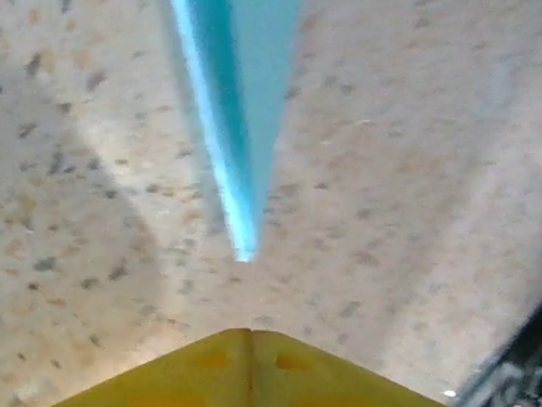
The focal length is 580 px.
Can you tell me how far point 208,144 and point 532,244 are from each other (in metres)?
0.21

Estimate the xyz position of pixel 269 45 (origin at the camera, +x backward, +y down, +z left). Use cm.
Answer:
(-8.7, -2.4, 0.0)

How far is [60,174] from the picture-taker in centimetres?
7.3

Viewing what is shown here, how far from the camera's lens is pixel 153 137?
82 millimetres

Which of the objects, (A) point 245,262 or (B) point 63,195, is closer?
(B) point 63,195

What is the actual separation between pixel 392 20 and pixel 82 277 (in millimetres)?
75

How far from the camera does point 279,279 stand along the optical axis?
0.398 ft

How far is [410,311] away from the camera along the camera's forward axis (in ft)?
0.59

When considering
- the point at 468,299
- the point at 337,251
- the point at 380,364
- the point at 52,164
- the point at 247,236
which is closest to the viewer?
the point at 52,164

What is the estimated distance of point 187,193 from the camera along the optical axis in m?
0.09

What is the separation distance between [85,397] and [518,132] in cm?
16.3

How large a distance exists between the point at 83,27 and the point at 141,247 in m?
0.04

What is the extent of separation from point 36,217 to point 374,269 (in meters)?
0.10

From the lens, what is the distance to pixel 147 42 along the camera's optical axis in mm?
74

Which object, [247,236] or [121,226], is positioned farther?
[247,236]

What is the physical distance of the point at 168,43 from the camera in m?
0.08

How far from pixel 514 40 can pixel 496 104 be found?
0.061 ft

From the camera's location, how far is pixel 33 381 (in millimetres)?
85

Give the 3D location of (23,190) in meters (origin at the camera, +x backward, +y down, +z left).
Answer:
(-0.070, -0.002, 0.031)

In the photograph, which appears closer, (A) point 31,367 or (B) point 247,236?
(A) point 31,367

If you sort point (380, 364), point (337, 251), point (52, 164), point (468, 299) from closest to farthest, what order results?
point (52, 164) → point (337, 251) → point (380, 364) → point (468, 299)

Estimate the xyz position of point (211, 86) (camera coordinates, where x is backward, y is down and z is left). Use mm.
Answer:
(-85, -17, 9)

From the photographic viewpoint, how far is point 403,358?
193mm
